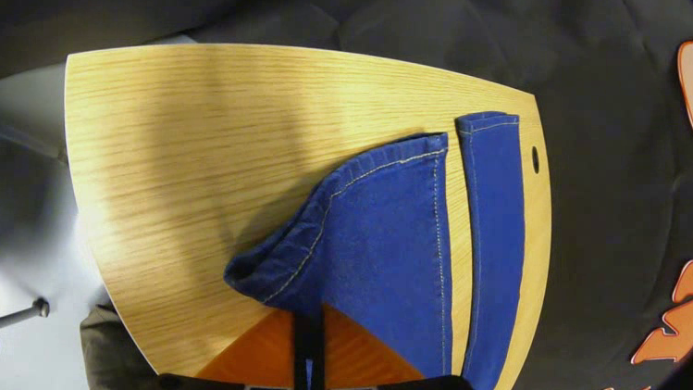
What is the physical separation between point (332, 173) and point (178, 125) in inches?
3.20

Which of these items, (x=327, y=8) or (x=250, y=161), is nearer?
(x=250, y=161)

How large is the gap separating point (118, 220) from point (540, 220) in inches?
27.18

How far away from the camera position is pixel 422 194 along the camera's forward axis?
20.8 cm

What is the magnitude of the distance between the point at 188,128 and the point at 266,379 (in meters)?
0.110

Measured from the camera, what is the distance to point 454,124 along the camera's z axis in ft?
0.861

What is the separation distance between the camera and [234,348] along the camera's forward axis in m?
0.090

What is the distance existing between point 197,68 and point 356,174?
10.5 centimetres

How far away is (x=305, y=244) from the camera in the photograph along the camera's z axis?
13.6cm

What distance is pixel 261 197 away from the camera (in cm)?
13.0

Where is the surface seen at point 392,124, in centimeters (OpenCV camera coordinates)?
(3.2, -5.4, 19.5)

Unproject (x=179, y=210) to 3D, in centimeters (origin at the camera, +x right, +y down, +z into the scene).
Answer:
(-6.6, 0.8, 10.4)

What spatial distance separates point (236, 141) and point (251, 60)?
4.7 cm

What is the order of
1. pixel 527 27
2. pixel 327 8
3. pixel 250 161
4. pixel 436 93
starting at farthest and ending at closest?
pixel 327 8 > pixel 527 27 > pixel 436 93 > pixel 250 161

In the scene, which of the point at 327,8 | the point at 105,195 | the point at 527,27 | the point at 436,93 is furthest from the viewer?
the point at 327,8

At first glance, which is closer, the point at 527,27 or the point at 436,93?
the point at 436,93

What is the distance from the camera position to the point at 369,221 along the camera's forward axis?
0.175 metres

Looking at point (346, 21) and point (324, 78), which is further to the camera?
point (346, 21)

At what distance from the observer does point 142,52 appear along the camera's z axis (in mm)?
88

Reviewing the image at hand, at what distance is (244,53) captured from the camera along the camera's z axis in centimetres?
12.2

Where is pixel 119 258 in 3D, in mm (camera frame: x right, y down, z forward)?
(-85, 29, 86)

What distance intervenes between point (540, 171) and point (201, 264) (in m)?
0.666

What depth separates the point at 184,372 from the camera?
99 mm
